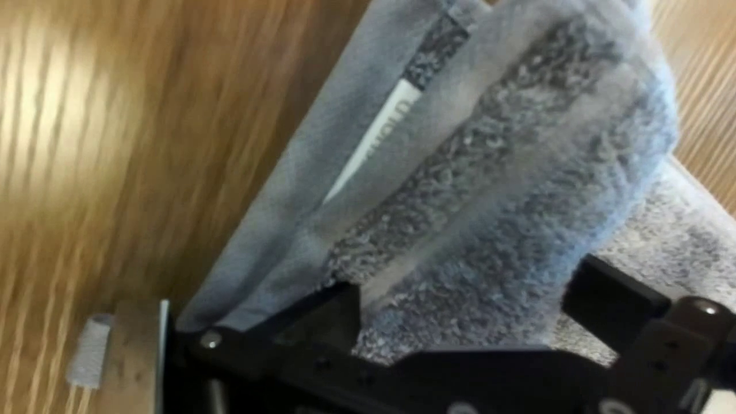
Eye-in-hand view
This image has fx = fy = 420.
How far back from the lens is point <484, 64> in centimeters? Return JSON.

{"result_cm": 11.2}

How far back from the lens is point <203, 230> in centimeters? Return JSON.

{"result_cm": 11.3}

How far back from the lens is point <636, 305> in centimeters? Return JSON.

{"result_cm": 11.1}

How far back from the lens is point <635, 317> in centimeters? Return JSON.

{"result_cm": 9.7}

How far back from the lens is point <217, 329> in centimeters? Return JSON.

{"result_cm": 10.0}

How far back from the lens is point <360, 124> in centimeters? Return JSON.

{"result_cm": 11.5}

